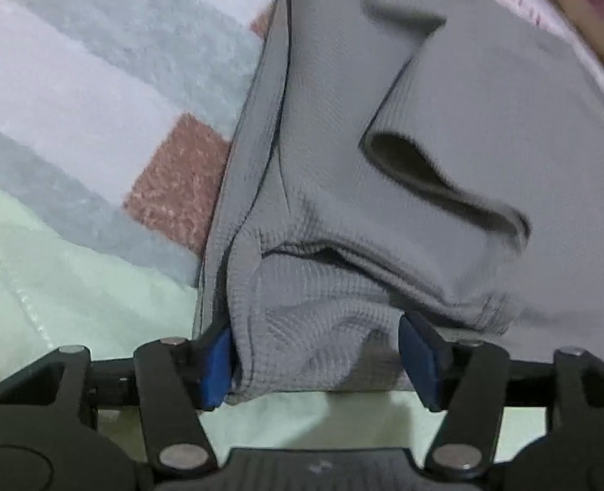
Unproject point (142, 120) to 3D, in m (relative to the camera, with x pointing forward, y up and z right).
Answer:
(0.184, 0.052, -0.068)

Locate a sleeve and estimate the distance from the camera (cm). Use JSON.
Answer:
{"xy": [437, 165], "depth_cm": 20.8}

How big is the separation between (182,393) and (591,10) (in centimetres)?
61.1

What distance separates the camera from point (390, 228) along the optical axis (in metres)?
0.191

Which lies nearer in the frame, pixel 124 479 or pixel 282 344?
pixel 124 479

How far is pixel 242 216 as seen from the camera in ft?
0.595

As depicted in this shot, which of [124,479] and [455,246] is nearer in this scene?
[124,479]

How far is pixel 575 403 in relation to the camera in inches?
2.68

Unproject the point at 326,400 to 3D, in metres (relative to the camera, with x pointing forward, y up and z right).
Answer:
(0.158, -0.055, 0.008)

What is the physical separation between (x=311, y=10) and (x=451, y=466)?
0.226 meters

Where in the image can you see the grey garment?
(469, 176)

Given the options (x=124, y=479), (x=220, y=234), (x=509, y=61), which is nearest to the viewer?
(x=124, y=479)

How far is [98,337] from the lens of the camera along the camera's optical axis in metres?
0.123

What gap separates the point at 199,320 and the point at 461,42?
0.788 ft

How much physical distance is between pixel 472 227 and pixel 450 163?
0.107ft

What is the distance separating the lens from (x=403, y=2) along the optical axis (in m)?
0.259

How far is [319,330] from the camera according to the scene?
0.157 meters

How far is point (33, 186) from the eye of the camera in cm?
15.5

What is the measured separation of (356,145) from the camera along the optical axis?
0.206m

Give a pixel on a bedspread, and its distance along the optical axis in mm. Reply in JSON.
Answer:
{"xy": [20, 34], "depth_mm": 164}
